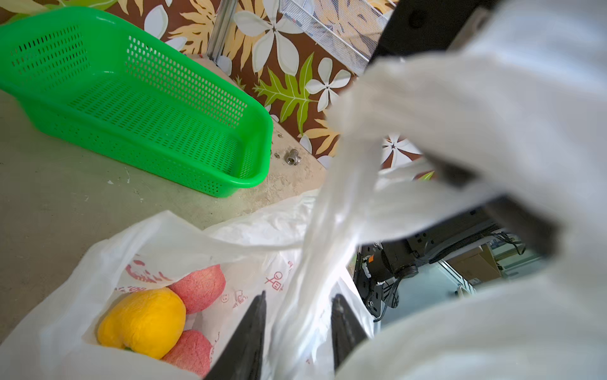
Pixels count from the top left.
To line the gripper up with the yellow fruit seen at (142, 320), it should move 15cm left and 11cm down.
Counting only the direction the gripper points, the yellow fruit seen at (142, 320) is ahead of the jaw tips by 6cm.
